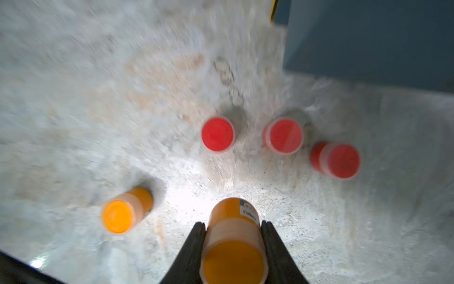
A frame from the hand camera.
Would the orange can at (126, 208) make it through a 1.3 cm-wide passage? Nope.
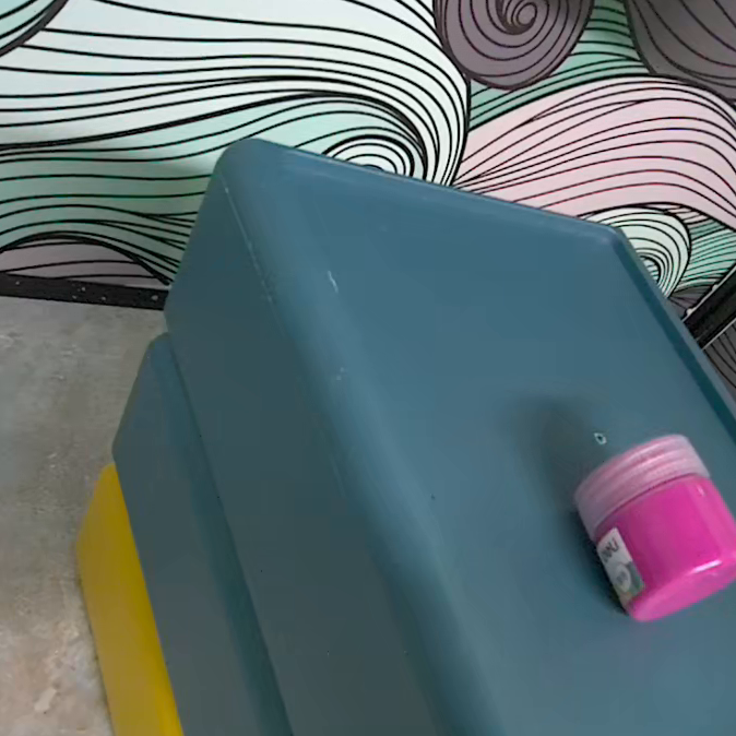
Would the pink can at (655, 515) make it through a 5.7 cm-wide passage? Yep.
